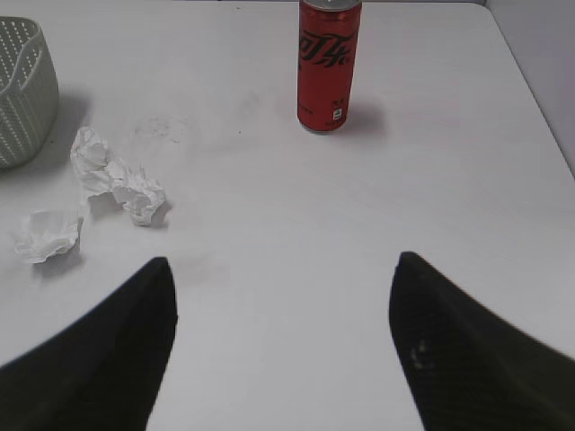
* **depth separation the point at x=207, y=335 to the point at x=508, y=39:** 259 millimeters.
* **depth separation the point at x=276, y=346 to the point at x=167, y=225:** 69 millimeters.
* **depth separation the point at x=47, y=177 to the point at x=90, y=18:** 187 millimeters.
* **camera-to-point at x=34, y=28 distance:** 462 millimeters.
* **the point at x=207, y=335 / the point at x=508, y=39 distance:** 549 millimeters.
